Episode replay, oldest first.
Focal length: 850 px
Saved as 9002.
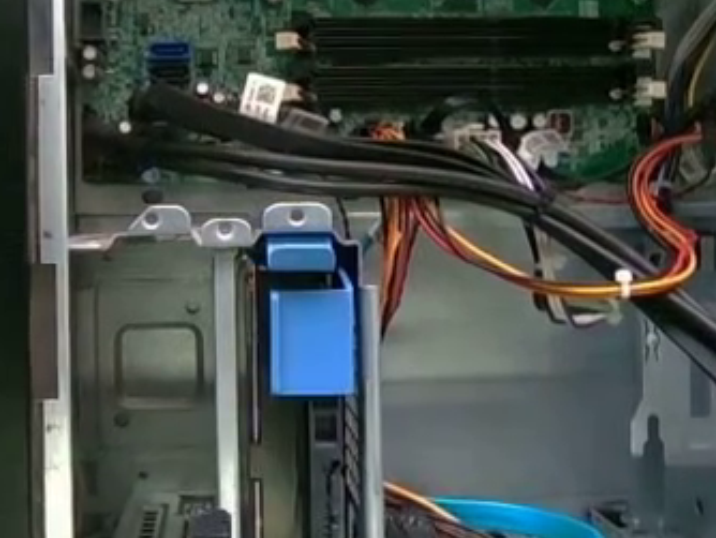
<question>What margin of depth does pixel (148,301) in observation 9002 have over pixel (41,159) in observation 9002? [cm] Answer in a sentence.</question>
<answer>How much farther pixel (148,301) in observation 9002 is than pixel (41,159) in observation 9002 from the camera: 16.8 centimetres.</answer>
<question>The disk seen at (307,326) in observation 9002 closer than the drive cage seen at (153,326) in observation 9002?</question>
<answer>yep</answer>
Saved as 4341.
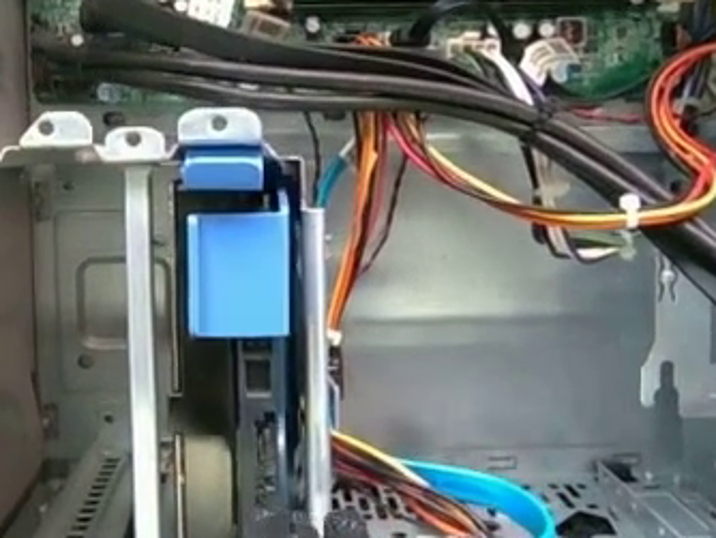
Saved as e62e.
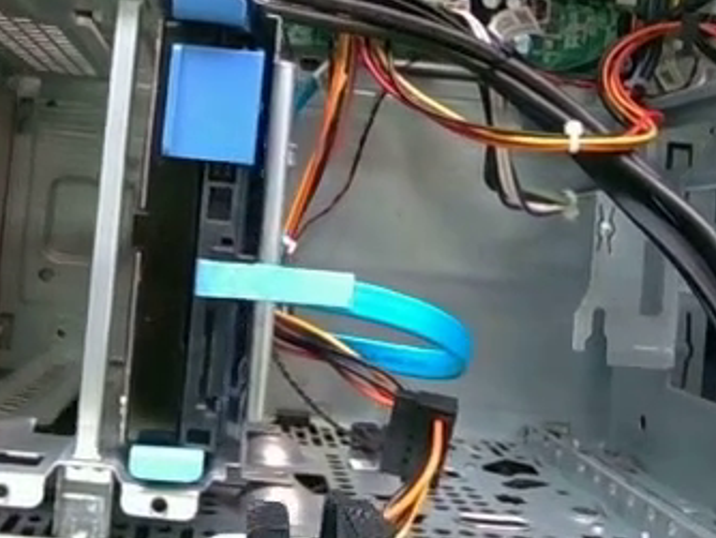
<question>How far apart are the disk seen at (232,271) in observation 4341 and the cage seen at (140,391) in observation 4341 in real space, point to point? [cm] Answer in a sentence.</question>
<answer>The cage seen at (140,391) in observation 4341 lies at a distance from the disk seen at (232,271) in observation 4341 of about 3.4 centimetres.</answer>
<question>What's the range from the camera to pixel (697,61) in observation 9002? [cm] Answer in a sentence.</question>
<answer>The range from the camera to pixel (697,61) in observation 9002 is 36.5 centimetres.</answer>
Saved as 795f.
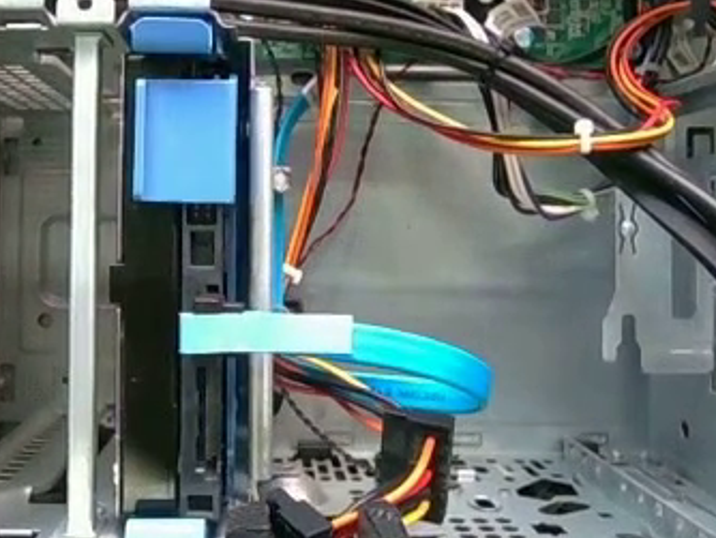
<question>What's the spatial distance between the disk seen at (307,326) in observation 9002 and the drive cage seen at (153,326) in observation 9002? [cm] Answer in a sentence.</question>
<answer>The segment joining the disk seen at (307,326) in observation 9002 and the drive cage seen at (153,326) in observation 9002 has a length of 16.3 centimetres.</answer>
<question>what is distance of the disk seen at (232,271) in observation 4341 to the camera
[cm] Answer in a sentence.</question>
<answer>Seen from the camera, the disk seen at (232,271) in observation 4341 lies at a depth of 17.8 centimetres.</answer>
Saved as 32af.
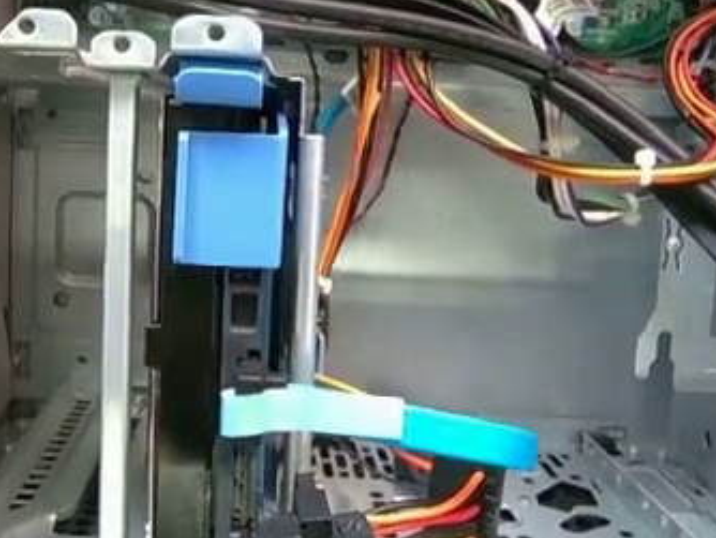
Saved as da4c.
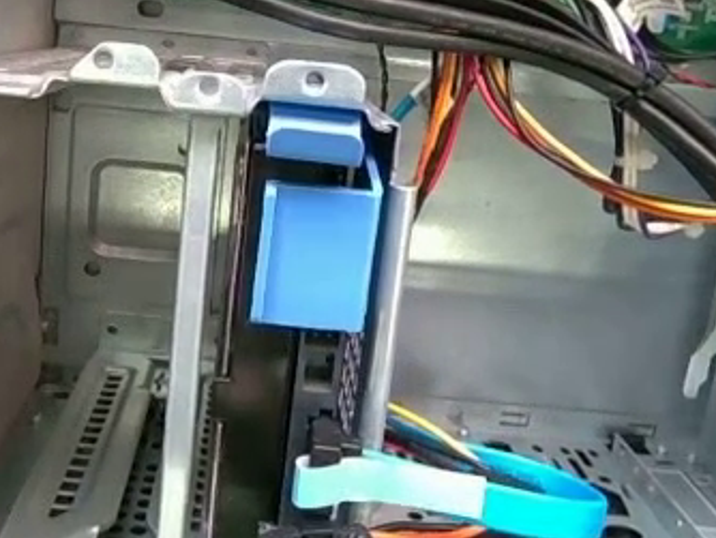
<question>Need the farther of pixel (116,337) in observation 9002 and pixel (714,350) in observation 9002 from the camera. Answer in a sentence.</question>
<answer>Checking pixel (116,337) in observation 9002 against pixel (714,350) in observation 9002, the farther from the camera turns out to be pixel (116,337) in observation 9002.</answer>
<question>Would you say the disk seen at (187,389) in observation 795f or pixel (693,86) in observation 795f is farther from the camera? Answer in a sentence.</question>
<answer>Between pixel (693,86) in observation 795f and the disk seen at (187,389) in observation 795f, the one that lies farther from the camera is pixel (693,86) in observation 795f.</answer>
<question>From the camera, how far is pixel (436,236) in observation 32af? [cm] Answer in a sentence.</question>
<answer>Seen from the camera, pixel (436,236) in observation 32af lies at a depth of 33.2 centimetres.</answer>
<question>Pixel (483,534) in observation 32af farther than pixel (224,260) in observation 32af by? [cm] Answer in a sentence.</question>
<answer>From the camera, pixel (483,534) in observation 32af is more distant than pixel (224,260) in observation 32af by 2.5 centimetres.</answer>
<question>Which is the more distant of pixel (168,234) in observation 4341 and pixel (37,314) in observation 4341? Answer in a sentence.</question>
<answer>Checking pixel (168,234) in observation 4341 against pixel (37,314) in observation 4341, the farther from the camera turns out to be pixel (37,314) in observation 4341.</answer>
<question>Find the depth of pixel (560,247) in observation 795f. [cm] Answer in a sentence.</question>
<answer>From the look of it, pixel (560,247) in observation 795f is 35.0 centimetres from the camera.</answer>
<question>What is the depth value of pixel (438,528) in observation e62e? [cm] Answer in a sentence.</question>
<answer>Measured from the camera, pixel (438,528) in observation e62e is 24.3 centimetres away.</answer>
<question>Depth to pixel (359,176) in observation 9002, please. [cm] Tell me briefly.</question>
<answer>Pixel (359,176) in observation 9002 sits 28.5 centimetres from the camera.</answer>
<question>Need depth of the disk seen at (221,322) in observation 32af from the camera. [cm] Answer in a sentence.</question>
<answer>The camera sees the disk seen at (221,322) in observation 32af at a depth of 17.2 centimetres.</answer>
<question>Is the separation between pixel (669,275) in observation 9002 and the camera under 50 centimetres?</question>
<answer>yep</answer>
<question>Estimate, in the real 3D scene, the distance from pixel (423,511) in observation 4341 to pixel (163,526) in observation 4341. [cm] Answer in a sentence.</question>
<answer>The Euclidean distance from pixel (423,511) in observation 4341 to pixel (163,526) in observation 4341 measures 7.1 centimetres.</answer>
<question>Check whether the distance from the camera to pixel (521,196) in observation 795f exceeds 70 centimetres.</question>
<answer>nope</answer>
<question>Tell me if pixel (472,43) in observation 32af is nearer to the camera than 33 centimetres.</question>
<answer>yep</answer>
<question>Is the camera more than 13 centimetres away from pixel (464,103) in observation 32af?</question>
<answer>yep</answer>
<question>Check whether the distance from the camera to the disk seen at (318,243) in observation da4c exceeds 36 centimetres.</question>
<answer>nope</answer>
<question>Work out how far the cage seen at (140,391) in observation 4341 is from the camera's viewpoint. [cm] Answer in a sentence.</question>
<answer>The cage seen at (140,391) in observation 4341 is at a depth of 18.3 centimetres.</answer>
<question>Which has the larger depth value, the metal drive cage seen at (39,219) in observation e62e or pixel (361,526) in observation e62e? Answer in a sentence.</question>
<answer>Of the pair the metal drive cage seen at (39,219) in observation e62e and pixel (361,526) in observation e62e, the one farther out is the metal drive cage seen at (39,219) in observation e62e.</answer>
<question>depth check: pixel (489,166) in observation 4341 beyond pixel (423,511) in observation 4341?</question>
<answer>yep</answer>
